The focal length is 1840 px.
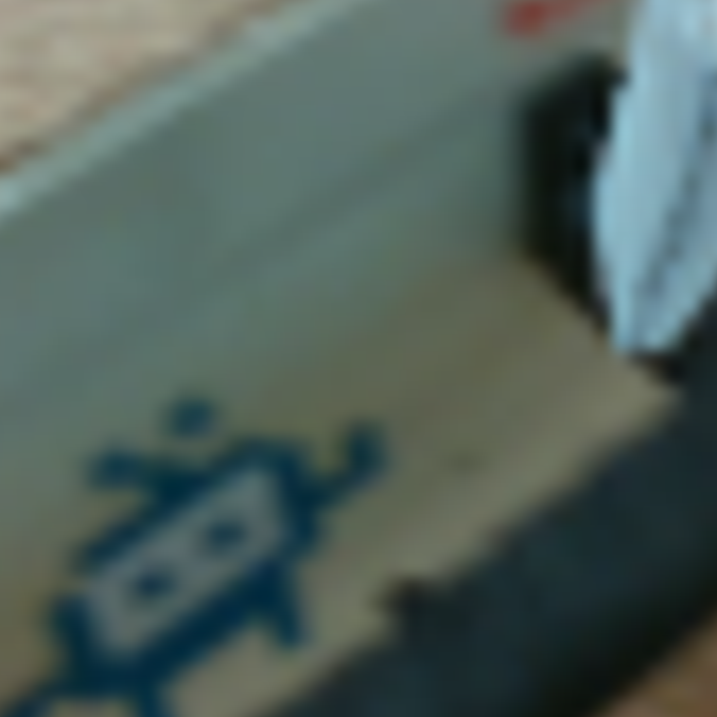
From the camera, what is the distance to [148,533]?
0.32 metres

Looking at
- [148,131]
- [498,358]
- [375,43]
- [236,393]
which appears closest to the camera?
[148,131]

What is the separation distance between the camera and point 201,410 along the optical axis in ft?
1.01

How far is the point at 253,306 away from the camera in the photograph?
302 mm

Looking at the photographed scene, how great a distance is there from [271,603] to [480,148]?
97mm

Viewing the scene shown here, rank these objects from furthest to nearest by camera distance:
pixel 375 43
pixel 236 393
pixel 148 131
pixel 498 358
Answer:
pixel 498 358 → pixel 236 393 → pixel 375 43 → pixel 148 131

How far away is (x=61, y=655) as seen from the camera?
0.32 m

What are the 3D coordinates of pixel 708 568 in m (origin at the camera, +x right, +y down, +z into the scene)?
(0.051, 0.031, 0.279)

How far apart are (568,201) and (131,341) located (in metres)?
0.09

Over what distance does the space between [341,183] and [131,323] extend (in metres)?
0.04

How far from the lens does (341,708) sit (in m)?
0.26

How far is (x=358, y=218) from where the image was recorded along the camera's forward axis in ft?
1.01

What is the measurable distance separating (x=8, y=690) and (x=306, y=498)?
0.06 metres

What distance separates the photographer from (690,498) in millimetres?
280

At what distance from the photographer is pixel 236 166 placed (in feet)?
0.92

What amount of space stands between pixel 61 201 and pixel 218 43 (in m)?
0.03

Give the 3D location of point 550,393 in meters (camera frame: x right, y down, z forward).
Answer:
(0.038, 0.007, 0.373)

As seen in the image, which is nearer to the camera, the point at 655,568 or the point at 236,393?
the point at 655,568

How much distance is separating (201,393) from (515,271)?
0.231ft

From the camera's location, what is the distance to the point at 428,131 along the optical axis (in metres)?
0.31

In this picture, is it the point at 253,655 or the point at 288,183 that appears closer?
the point at 288,183

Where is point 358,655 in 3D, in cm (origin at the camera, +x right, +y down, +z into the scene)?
(0.0, 4.3, 27.0)
